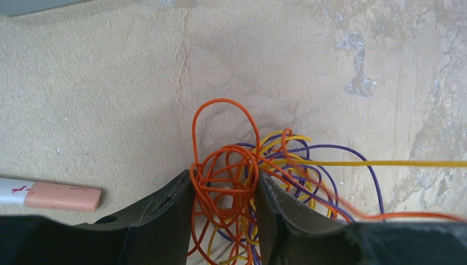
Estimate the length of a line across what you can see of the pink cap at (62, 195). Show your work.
Physical size ≈ 1.3 cm
Opposite edges: (61, 209), (63, 184)
Apparent size = √((63 - 61)² + (209 - 184)²) = 25 px
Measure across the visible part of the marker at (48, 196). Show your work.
Physical size ≈ 1.2 cm
Opposite edges: (48, 208), (50, 183)
Apparent size = √((50 - 48)² + (208 - 183)²) = 25 px
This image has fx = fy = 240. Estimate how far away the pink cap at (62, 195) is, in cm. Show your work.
Depth = focal length · physical size / apparent size = 240 · 1.3 / 25 = 12.5 cm
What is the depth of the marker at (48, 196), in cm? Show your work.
Depth = focal length · physical size / apparent size = 240 · 1.2 / 25 = 11.5 cm
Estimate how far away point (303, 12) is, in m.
0.181
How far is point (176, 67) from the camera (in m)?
0.147
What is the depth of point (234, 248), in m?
0.164
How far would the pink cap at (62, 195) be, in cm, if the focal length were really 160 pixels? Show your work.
Depth = focal length · physical size / apparent size = 160 · 1.3 / 25 = 8.3 cm
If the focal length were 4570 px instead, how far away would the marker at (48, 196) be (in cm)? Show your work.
Depth = focal length · physical size / apparent size = 4570 · 1.2 / 25 = 219.4 cm
